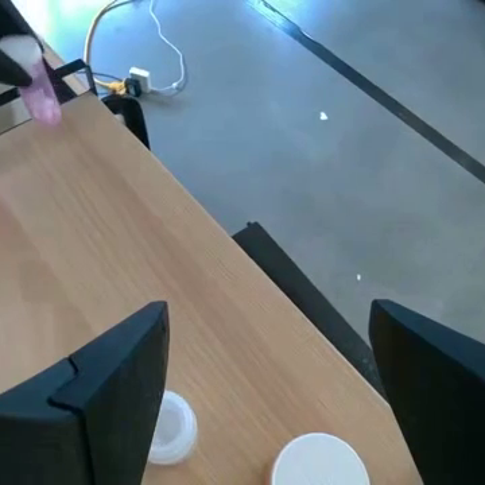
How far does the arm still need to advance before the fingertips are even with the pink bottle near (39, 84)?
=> The pink bottle near (39, 84): 24.8 cm.
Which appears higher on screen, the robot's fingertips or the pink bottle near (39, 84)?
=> In the photo, the pink bottle near (39, 84) appears higher than the robot's fingertips.
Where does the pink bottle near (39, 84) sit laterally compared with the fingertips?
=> Estimate: 15.7 cm left.
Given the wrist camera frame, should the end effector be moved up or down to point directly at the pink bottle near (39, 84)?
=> It's up.
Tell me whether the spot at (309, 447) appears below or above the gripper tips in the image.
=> The spot at (309, 447) appears below the gripper tips in the image.
